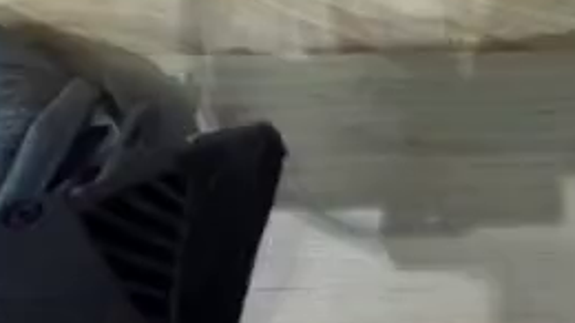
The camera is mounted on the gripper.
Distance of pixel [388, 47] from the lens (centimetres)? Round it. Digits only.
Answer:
23
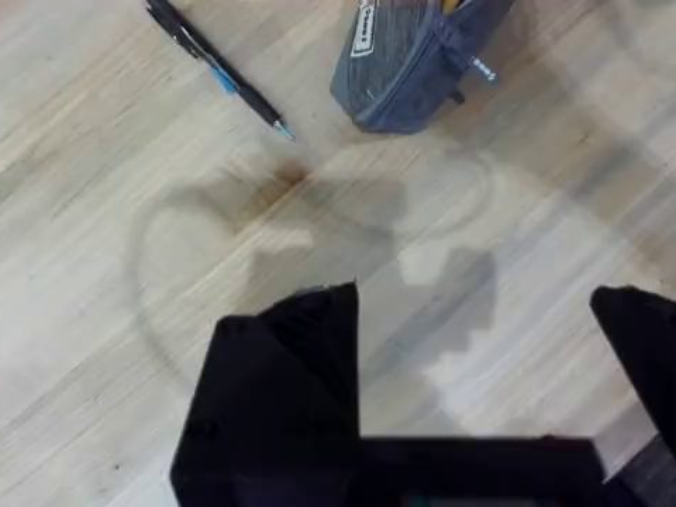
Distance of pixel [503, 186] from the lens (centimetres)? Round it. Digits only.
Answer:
41
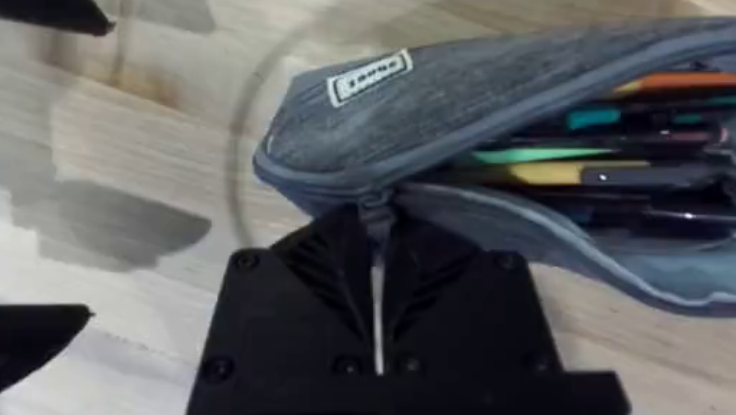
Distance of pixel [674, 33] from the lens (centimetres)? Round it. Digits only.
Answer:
16
